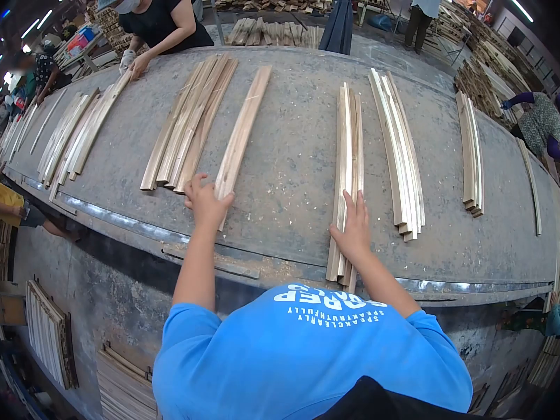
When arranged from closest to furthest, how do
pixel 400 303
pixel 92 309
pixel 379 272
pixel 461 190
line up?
pixel 400 303 < pixel 379 272 < pixel 461 190 < pixel 92 309

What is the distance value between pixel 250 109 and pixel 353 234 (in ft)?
1.510

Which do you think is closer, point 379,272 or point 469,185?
point 379,272

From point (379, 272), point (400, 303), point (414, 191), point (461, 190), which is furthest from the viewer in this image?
point (461, 190)

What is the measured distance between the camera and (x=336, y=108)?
2.096 feet

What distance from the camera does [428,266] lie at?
1.689 feet

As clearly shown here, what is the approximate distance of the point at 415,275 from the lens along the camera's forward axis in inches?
20.10

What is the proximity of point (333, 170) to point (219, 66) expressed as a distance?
0.596m

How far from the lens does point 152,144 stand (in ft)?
2.089

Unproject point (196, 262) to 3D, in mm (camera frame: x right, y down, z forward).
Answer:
(-168, 106, 402)

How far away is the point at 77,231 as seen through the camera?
1.300 meters

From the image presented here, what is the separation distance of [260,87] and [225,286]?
45.91 inches

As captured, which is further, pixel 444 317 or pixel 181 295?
pixel 444 317

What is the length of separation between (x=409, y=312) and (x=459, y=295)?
1.238 ft

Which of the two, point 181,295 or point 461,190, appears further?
point 461,190

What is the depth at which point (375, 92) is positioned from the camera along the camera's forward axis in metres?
0.637

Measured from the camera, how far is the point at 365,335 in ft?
0.722

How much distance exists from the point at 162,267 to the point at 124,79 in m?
1.196

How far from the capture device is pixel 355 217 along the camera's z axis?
0.457 m

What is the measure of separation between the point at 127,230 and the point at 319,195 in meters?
0.594

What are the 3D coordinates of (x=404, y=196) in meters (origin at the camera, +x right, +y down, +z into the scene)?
(0.339, -0.037, 0.516)

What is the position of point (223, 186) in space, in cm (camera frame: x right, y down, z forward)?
(-14.1, -5.9, 52.5)

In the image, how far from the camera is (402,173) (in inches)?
20.90
